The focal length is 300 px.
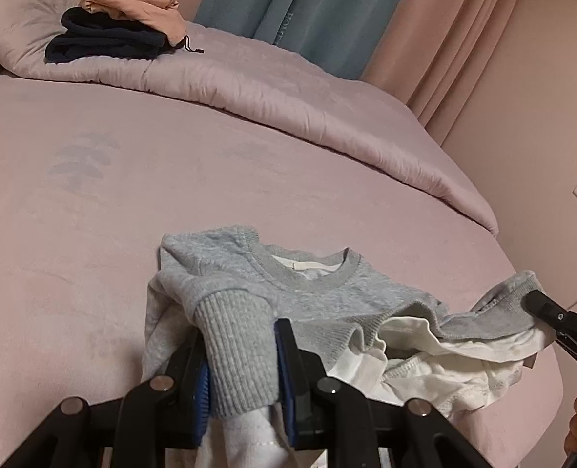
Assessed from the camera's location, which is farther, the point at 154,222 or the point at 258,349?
the point at 154,222

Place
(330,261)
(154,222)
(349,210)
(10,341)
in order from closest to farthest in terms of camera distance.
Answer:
(10,341) < (154,222) < (330,261) < (349,210)

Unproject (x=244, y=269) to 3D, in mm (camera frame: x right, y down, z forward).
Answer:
(-45, 36, 303)

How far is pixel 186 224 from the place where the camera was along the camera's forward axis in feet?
1.038

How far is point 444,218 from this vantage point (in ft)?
2.461

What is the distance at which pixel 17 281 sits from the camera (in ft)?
0.580

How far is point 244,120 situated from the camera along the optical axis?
1.974 ft

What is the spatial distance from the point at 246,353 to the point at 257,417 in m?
0.020

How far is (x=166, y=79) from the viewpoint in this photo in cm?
52.0

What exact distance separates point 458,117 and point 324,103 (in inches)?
45.76

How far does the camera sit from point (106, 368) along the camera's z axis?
17.6 centimetres

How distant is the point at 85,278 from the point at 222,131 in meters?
0.388

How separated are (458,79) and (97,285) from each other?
5.965ft

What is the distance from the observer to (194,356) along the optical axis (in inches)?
3.32

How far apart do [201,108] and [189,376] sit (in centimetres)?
59.3

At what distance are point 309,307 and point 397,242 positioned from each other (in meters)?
0.280

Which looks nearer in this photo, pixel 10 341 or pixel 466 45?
pixel 10 341

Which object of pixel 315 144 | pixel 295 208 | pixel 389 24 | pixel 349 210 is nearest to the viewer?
pixel 295 208

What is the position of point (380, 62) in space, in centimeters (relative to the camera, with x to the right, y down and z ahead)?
(46.9, -83.1, 124.5)

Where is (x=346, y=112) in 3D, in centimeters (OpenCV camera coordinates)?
(17.4, -34.8, 81.1)

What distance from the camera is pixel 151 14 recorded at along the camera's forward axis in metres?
0.452

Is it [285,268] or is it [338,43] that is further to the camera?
[338,43]

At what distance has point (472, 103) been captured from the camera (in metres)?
1.371
